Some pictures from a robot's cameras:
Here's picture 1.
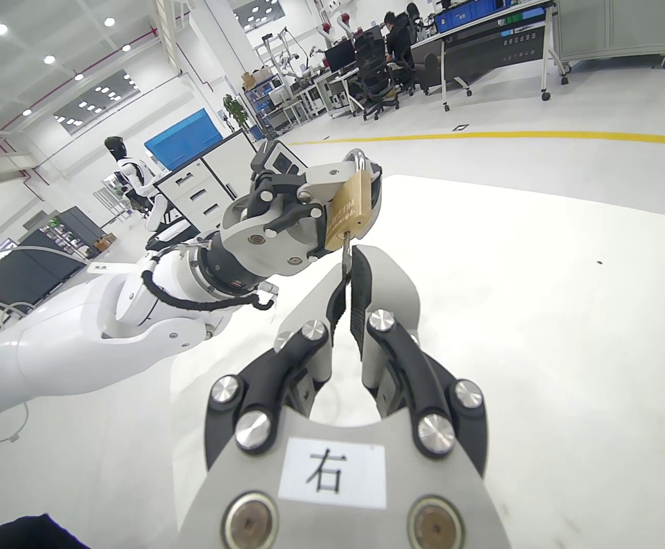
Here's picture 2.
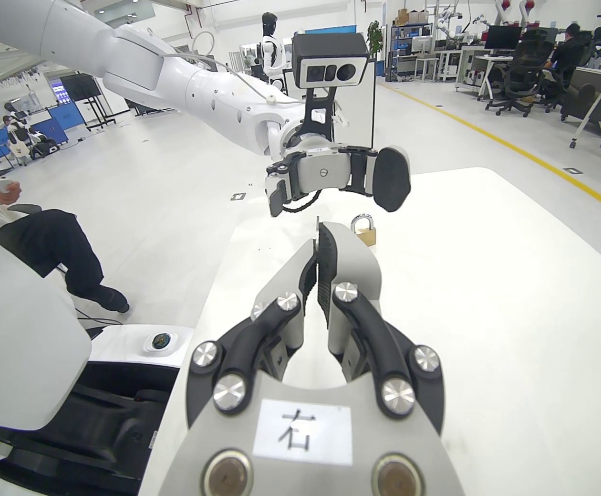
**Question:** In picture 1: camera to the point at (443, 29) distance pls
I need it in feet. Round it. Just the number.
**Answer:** 7

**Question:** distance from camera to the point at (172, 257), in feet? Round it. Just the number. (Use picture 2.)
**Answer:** 5

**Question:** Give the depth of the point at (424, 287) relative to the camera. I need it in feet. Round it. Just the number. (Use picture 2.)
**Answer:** 1

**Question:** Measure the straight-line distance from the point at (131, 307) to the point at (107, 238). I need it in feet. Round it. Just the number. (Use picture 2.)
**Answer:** 3

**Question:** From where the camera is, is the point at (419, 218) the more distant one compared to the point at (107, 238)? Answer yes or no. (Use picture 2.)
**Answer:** no

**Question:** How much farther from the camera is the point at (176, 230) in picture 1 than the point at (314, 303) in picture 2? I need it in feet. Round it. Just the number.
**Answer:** 7

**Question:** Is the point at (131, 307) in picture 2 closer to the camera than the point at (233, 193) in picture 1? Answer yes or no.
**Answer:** yes

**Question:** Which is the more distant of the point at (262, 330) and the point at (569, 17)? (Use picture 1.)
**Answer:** point at (569, 17)

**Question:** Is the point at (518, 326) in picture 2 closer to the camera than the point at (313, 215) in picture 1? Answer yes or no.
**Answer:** no

